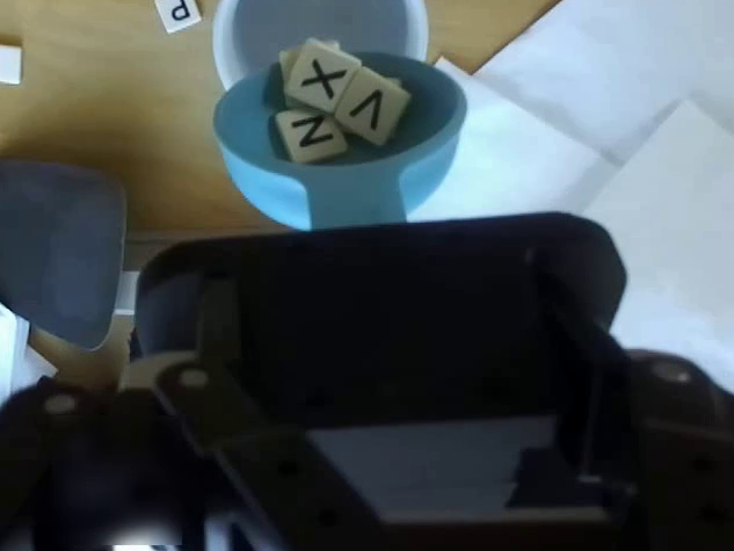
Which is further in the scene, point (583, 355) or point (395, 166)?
point (395, 166)

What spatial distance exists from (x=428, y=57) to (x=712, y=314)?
0.599ft

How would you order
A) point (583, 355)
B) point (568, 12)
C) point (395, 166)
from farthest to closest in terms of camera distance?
point (568, 12) > point (395, 166) > point (583, 355)

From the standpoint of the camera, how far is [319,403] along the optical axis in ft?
0.470

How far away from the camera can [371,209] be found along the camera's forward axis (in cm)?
20.5

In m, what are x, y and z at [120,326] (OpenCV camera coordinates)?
(-0.137, 0.029, 0.460)

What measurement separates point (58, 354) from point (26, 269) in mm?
66

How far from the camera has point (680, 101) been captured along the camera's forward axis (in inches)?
17.23

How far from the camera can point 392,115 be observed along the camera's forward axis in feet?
0.762

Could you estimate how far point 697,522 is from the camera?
0.094 meters

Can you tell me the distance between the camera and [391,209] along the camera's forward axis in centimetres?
20.6

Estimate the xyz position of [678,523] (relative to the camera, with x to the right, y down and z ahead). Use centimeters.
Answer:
(3.1, 2.5, 9.3)

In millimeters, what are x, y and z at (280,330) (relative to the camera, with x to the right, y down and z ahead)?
(-16, 10, 152)

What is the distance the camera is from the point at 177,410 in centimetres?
11.4

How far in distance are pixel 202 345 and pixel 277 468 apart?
0.137 feet

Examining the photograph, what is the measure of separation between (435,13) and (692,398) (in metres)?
0.324

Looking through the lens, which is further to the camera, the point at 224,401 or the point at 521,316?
the point at 521,316

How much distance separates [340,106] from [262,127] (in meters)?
0.022

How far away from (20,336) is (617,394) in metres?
0.388

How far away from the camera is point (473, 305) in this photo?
15.7 cm

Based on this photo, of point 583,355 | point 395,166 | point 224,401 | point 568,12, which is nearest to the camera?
point 224,401

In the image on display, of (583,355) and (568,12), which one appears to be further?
(568,12)

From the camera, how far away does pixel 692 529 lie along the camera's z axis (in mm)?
93
